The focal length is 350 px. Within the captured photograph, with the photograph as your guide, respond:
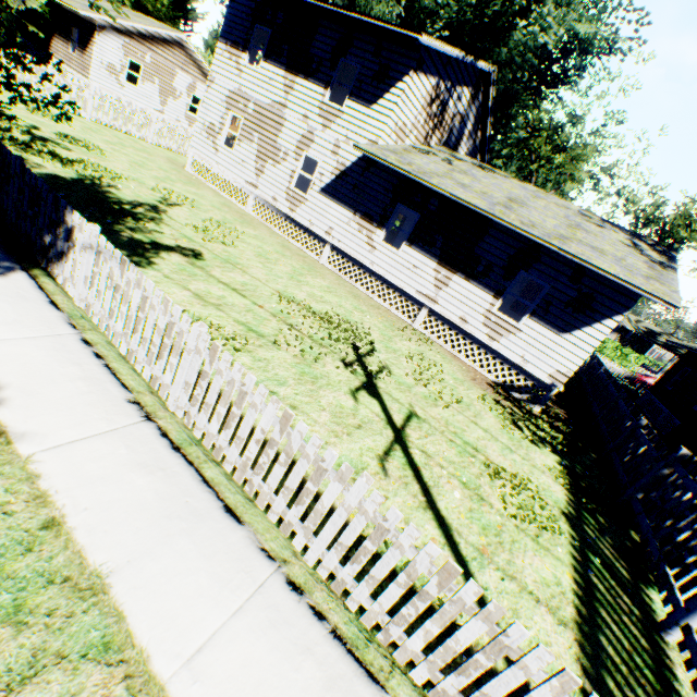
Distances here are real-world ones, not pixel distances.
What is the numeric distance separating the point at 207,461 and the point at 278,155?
15138mm

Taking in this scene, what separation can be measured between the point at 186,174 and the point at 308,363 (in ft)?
51.9

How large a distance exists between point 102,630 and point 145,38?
34.5m

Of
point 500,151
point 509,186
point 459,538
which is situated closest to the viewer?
point 459,538

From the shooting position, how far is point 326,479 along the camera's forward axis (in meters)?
4.71

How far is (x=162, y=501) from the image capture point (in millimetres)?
3352

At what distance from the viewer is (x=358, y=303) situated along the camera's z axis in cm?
1268

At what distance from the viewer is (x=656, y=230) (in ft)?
138

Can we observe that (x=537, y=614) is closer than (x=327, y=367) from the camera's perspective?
Yes

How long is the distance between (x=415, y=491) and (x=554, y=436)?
288 inches

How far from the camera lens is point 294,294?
1027 centimetres

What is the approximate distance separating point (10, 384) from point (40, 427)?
2.24 ft

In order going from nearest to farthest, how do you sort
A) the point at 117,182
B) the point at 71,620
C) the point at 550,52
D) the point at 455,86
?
the point at 71,620 → the point at 117,182 → the point at 455,86 → the point at 550,52

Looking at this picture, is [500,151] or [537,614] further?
[500,151]

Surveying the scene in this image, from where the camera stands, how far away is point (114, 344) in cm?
488

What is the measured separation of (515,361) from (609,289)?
330 centimetres

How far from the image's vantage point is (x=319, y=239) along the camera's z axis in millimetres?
15000

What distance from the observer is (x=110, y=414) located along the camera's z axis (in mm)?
3887

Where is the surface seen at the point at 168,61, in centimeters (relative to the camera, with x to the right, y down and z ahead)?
(-1350, -2149, 2609)

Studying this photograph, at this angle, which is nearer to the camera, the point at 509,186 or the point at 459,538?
the point at 459,538

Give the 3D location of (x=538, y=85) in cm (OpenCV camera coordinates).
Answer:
(1621, -2243, 2972)

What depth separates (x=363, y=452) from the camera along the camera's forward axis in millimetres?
5570

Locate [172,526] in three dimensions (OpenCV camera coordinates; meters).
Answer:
(-1.62, 1.64, 3.20)
